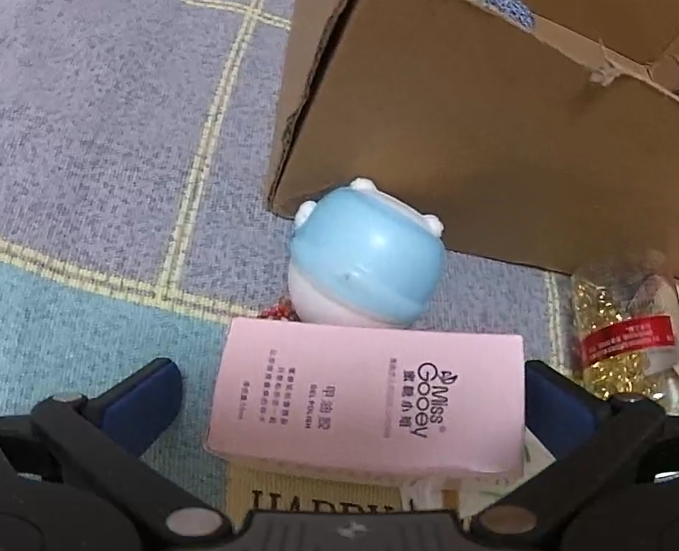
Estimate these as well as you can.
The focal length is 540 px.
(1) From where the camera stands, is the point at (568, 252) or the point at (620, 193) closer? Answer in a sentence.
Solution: When the point at (568, 252) and the point at (620, 193) are compared by distance to the camera, the closer is the point at (620, 193).
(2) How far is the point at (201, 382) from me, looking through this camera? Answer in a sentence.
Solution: In camera coordinates, the point at (201, 382) has a depth of 0.158 m.
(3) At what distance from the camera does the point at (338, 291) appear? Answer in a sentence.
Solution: In this image, the depth of the point at (338, 291) is roughly 0.150 m.
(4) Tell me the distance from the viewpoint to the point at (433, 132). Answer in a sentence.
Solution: From where the picture was taken, the point at (433, 132) is about 0.143 m away.
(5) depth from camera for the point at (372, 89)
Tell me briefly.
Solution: The depth of the point at (372, 89) is 0.132 m.
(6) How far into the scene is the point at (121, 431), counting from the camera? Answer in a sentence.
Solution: The point at (121, 431) lies at roughly 0.107 m from the camera.
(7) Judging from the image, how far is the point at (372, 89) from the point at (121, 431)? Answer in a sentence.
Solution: The 3D distance between the point at (372, 89) and the point at (121, 431) comes to 0.103 m.
